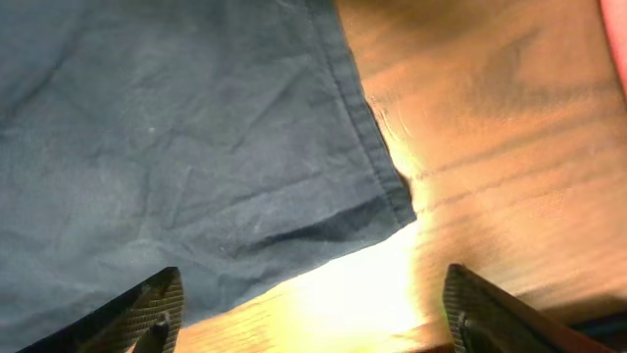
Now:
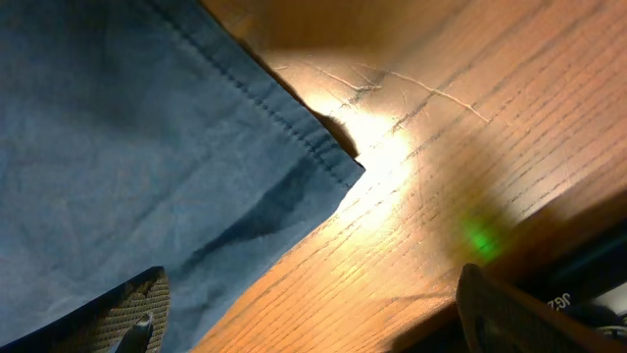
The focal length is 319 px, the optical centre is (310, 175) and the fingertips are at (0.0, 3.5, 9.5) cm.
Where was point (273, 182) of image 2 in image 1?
[348, 206]
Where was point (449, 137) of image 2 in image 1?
[470, 225]
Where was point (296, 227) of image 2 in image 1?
[356, 243]
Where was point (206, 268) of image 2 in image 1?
[273, 251]
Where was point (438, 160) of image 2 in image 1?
[456, 237]
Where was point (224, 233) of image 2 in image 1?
[297, 231]
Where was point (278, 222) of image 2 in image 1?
[344, 235]
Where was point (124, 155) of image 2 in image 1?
[258, 153]
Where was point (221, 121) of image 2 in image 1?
[338, 154]
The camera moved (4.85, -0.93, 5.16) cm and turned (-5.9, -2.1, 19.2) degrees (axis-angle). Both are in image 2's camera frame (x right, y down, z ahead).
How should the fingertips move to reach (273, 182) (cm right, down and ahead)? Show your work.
Same point in image 1: (348, 206)
Lens distortion: small
With the camera's turn undone = (348, 206) rotated by (5.9, 2.1, -19.2) degrees = (362, 158)
Shift in x = 362 − 273 = 89 px
Pixels from centre = 362 − 310 = 52 px
Depth = (focal length × move right − pixels from centre × move ahead) / shift = (319 × 4.85 − 52 × 5.16) / 89 = (1547.15 − 268.32) / 89 = 1278.83 / 89 = 14.4 cm
Right of the camera = (x − centre x) × depth / focal length = (273 − 310) × 14.4 / 319 = -1.7 cm
Down from the camera = (y − centre y) × depth / focal length = (182 − 175) × 14.4 / 319 = 0.3 cm
Offset = (right, down, depth) − fingertips = (-1.7, 0.3, 14.4) − (0.0, 3.5, 9.5) = (-1.7, -3.2, 4.9) cm
Would closing now pinch that exact spot? no
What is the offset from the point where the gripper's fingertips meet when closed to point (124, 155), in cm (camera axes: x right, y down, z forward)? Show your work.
Same point in image 1: (258, 153)
Lens distortion: small
With the camera's turn undone = (258, 153) rotated by (5.9, 2.1, -19.2) degrees = (259, 137)
Shift in x = 259 − 124 = 135 px
Pixels from centre = 259 − 310 = -51 px
Depth = (focal length × move right − pixels from centre × move ahead) / shift = (319 × 4.85 − (-51) × 5.16) / 135 = (1547.15 − (-263.16)) / 135 = 1810.31 / 135 = 13.4 cm
Right of the camera = (x − centre x) × depth / focal length = (124 − 310) × 13.4 / 319 = -7.8 cm
Down from the camera = (y − centre y) × depth / focal length = (155 − 175) × 13.4 / 319 = -0.8 cm
Offset = (right, down, depth) − fingertips = (-7.8, -0.8, 13.4) − (0.0, 3.5, 9.5) = (-7.8, -4.3, 3.9) cm
Would closing now pinch that exact spot? no
